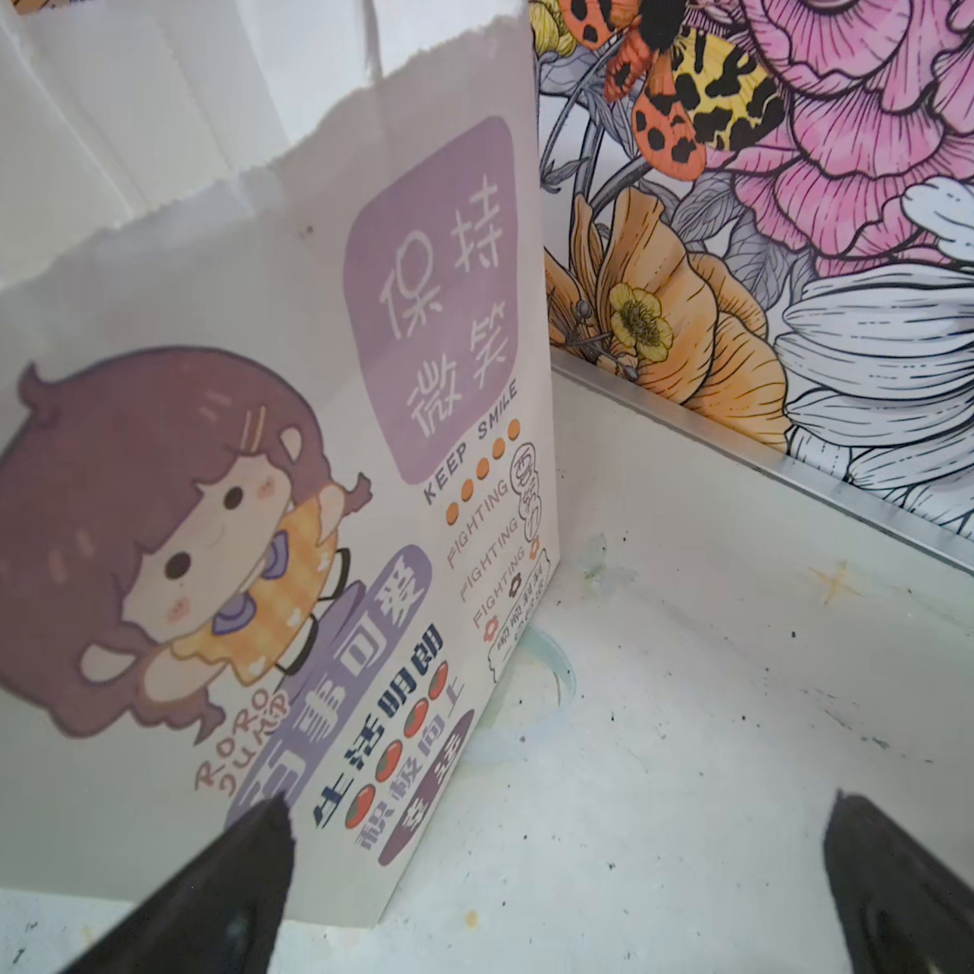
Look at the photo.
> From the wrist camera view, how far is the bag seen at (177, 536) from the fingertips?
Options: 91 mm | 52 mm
91 mm
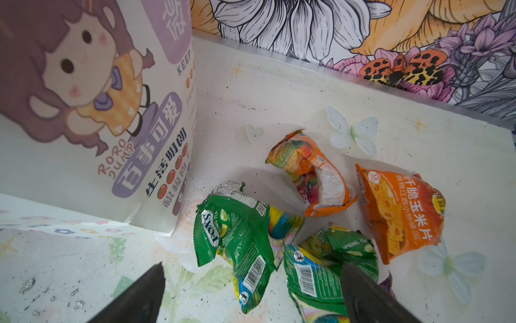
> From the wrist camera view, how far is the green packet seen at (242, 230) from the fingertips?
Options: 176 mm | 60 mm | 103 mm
103 mm
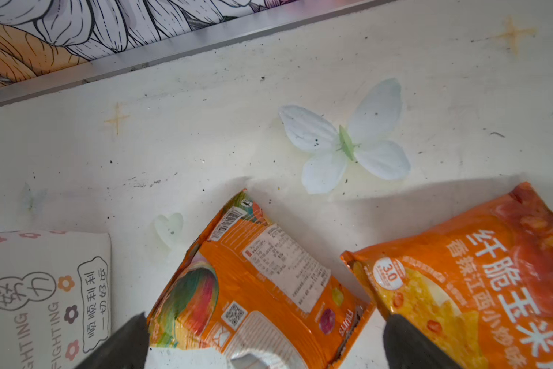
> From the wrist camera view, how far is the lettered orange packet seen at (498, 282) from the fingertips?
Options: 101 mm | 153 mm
153 mm
